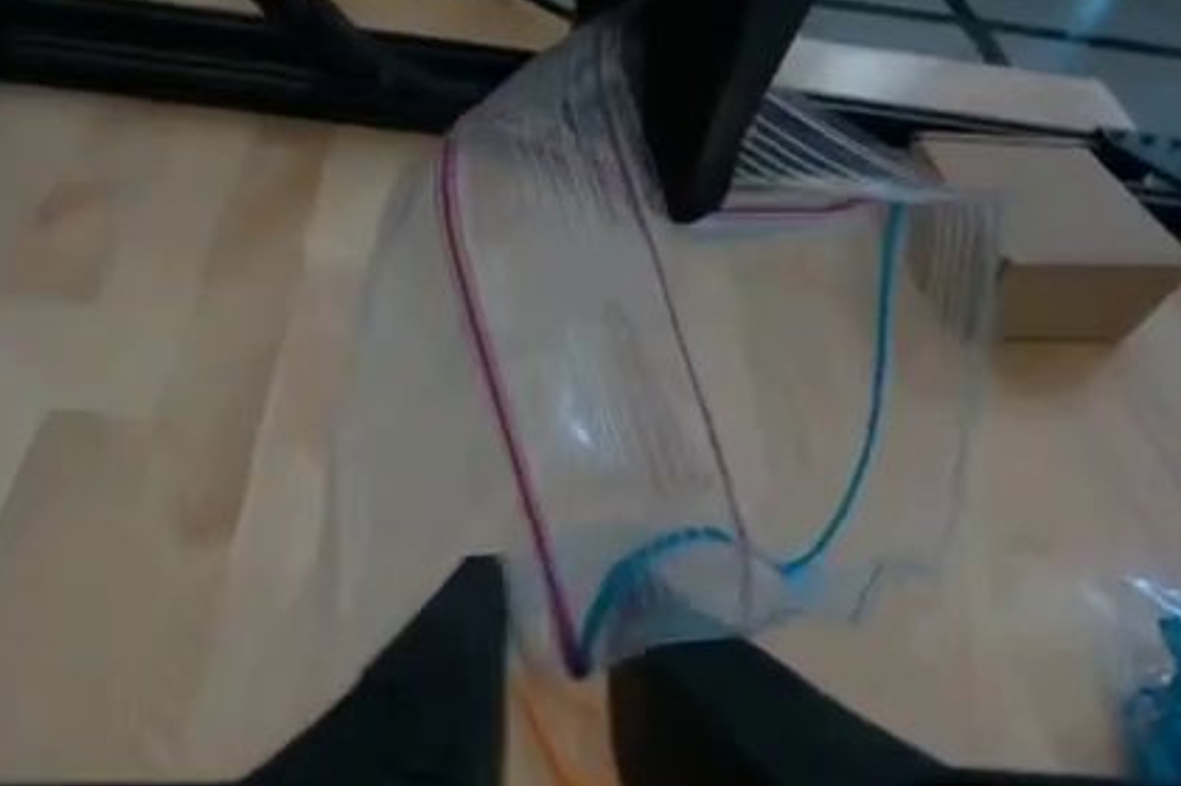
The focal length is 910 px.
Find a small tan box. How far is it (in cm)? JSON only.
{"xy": [1098, 262], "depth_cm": 43.1}
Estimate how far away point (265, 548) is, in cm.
33.6
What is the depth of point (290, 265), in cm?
43.6
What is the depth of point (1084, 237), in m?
0.441
